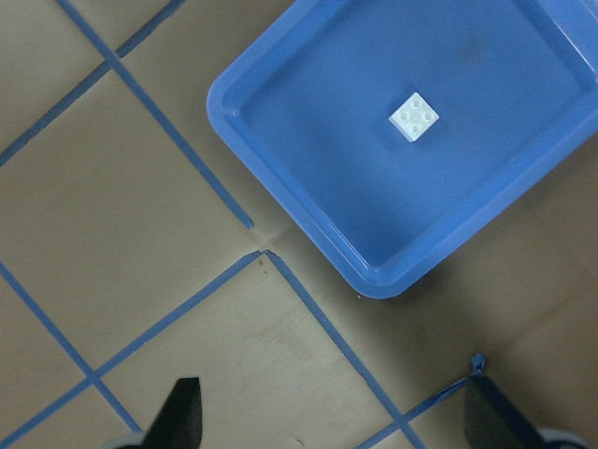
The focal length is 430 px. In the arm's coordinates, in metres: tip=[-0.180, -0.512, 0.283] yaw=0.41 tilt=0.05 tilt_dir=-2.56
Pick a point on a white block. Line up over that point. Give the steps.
White block: at (414, 117)
Spot straight below the gripper: (327, 256)
Error right in the picture ≈ 0.082 m
Error up in the picture ≈ 0.130 m
Picture right, in the arm's axes = (cos(yaw), sin(yaw)) = (cos(0.41), sin(0.41)) = (0.917, 0.399)
Picture up, in the arm's axes = (-sin(yaw), cos(yaw)) = (-0.399, 0.917)
Move = error right × picture right + error up × picture up = 0.082 × (0.917, 0.399) + 0.130 × (-0.399, 0.917) = (0.023, 0.152) m
Target = tip + move = (-0.180, -0.512) + (0.023, 0.152) = (-0.157, -0.360) m
Length of the move = √(0.023² + 0.152²) = 0.154 m
Lined up before moving (within 0.02 m)? 0.154 ≥ 0.02, so no
